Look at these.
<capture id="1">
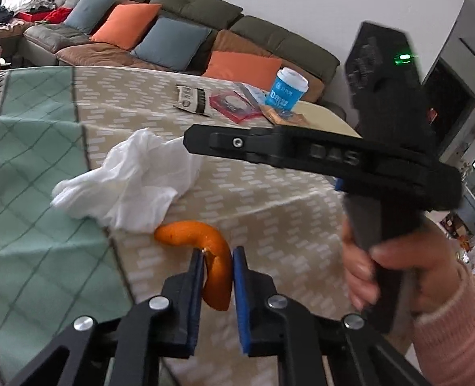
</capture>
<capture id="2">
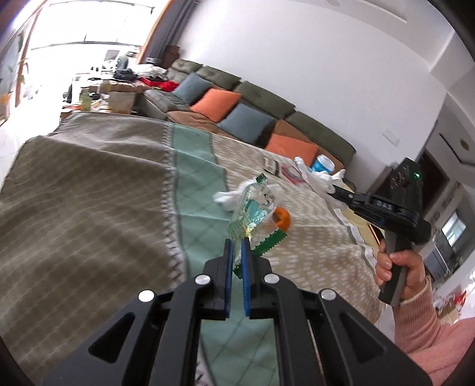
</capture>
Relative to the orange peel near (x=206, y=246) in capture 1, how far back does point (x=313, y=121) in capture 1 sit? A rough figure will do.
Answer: 36cm.
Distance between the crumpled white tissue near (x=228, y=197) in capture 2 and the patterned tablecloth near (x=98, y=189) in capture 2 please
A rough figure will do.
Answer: 15cm.
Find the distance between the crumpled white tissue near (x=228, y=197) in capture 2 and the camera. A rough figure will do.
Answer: 23cm.
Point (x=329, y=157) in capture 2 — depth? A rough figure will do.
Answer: 135cm.
